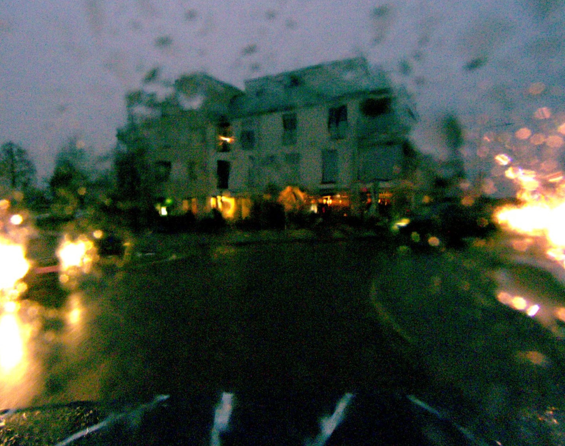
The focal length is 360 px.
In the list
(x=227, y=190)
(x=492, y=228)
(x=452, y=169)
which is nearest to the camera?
(x=492, y=228)

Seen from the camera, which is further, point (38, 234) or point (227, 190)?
point (227, 190)

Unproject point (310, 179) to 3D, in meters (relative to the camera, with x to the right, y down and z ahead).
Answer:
(1.85, -3.28, 27.64)

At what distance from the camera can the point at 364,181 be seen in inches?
870

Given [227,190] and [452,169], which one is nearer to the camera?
[227,190]

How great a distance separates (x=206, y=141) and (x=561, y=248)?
2738cm

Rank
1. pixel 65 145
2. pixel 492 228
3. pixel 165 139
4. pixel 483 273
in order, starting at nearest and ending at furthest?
1. pixel 483 273
2. pixel 492 228
3. pixel 65 145
4. pixel 165 139

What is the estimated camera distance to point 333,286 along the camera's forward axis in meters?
7.79

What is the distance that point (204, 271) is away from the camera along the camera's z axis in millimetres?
9380

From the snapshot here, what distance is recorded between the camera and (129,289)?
728 cm

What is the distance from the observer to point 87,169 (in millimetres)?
30529

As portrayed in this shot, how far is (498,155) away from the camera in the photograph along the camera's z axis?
32.2 metres

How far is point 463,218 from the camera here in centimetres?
1389

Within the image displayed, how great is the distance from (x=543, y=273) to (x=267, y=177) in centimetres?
2254

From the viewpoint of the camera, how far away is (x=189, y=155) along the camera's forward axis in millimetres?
31710

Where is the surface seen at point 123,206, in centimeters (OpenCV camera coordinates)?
(-1358, -141, 2855)

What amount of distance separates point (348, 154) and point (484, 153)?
1340 cm

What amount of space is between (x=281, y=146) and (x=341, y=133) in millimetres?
4647

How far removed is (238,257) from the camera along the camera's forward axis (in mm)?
12156

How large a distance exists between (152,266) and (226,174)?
68.2ft

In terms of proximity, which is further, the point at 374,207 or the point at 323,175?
the point at 323,175

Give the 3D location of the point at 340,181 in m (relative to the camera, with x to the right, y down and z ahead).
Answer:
(3.90, -3.00, 26.67)

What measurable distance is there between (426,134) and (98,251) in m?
37.6
